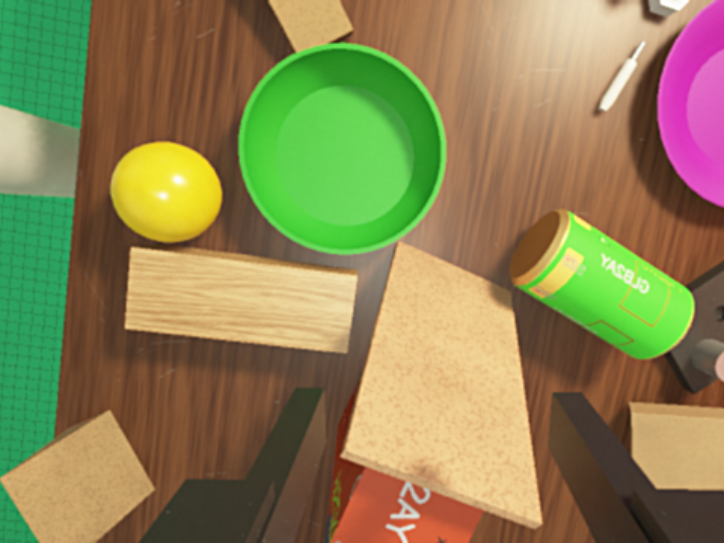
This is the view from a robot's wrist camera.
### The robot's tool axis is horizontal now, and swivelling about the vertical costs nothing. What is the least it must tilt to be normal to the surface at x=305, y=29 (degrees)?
81

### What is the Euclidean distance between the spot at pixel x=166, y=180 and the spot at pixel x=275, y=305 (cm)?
10.5

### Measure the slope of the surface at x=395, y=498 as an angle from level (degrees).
0

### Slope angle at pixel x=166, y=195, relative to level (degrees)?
20

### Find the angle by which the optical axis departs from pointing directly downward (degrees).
7

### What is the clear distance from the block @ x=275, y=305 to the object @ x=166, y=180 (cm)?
0.6

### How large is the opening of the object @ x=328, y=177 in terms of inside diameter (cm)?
13.6

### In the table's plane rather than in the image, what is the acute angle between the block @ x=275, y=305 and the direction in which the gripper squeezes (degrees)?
8

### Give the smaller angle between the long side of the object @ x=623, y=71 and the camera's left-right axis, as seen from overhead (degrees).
60

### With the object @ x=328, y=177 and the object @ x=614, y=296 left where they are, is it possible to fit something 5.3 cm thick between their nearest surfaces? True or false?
true

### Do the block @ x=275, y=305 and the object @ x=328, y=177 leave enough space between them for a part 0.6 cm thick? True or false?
true

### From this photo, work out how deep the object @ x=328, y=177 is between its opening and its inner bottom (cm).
2.9

